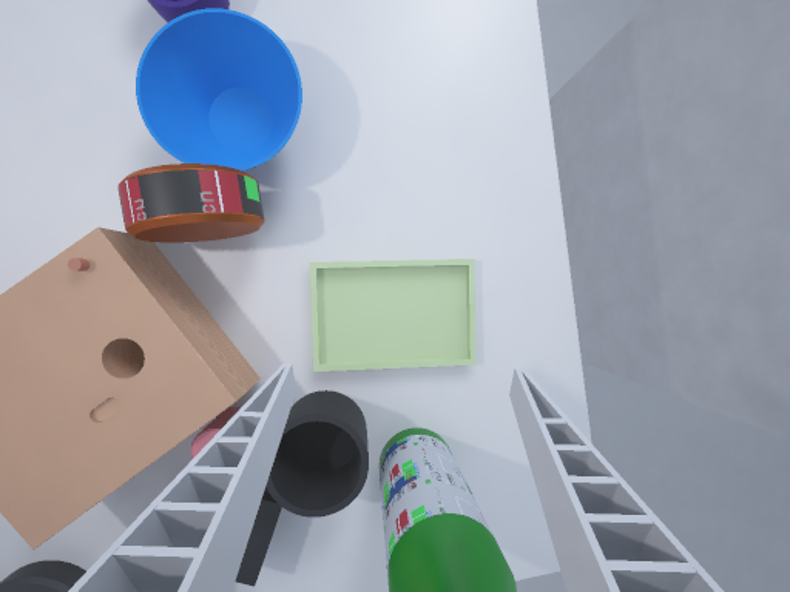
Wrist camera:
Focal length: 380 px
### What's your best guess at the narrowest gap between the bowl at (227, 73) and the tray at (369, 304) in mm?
78 millimeters.

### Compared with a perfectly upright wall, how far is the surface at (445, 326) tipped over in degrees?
90 degrees.

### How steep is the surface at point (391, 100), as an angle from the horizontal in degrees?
0 degrees.

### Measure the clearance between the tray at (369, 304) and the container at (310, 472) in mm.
18 millimeters.

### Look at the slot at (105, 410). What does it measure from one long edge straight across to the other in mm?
10 millimeters.

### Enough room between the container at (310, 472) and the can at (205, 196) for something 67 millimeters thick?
Yes.

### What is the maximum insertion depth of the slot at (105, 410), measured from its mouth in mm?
3 millimeters.

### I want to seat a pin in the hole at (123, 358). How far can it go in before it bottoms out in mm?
31 millimeters.

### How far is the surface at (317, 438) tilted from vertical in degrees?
90 degrees.

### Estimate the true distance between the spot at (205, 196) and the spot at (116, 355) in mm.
130 millimeters.

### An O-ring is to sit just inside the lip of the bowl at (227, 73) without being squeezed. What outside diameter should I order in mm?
102 millimeters.

